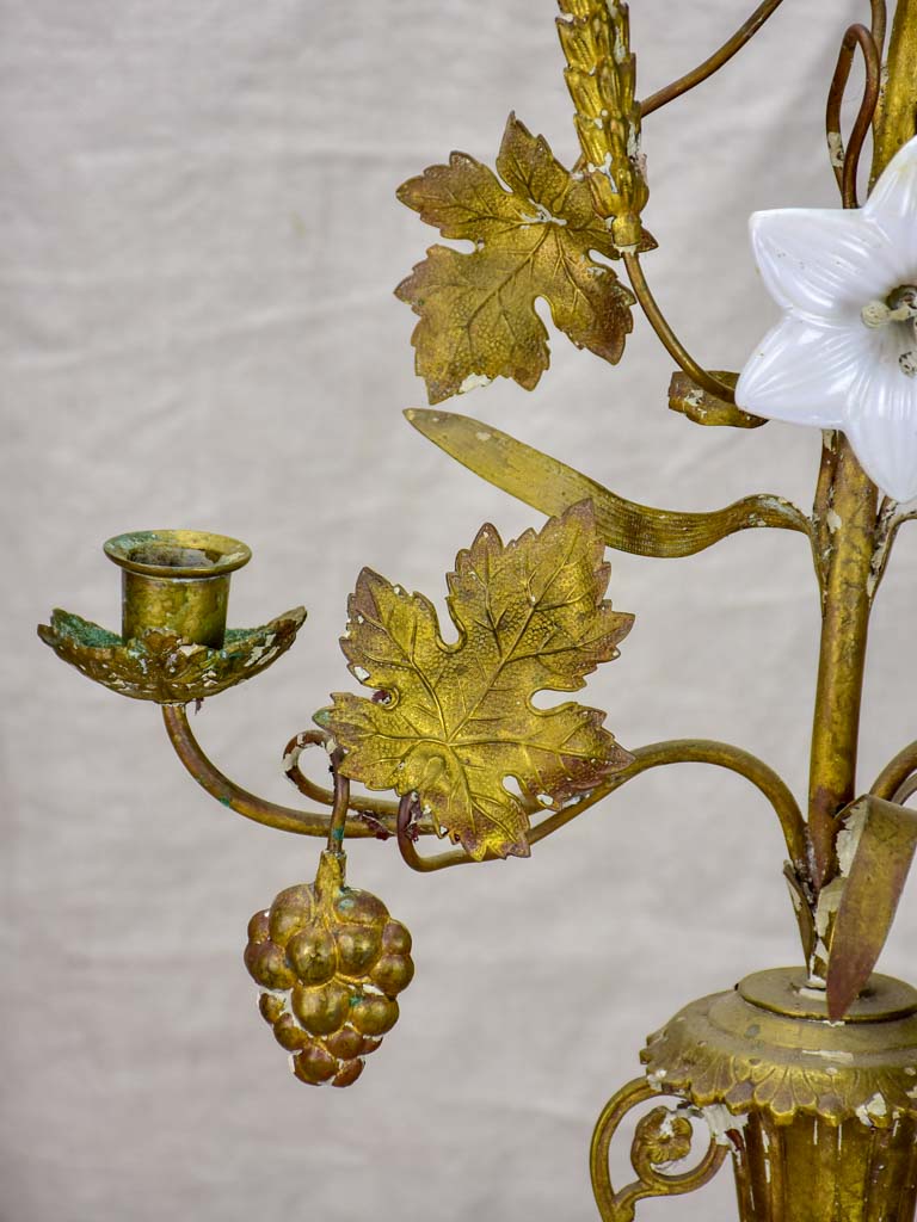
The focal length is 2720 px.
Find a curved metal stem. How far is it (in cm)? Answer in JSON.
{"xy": [633, 771], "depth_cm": 60.4}
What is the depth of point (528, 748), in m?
0.590
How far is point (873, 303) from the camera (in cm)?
57.8
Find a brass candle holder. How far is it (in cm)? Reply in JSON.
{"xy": [176, 581], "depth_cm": 60.0}
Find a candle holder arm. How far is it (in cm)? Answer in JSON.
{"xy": [270, 808], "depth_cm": 61.7}
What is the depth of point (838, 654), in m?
0.616
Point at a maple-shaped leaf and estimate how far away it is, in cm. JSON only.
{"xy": [486, 683], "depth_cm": 59.5}
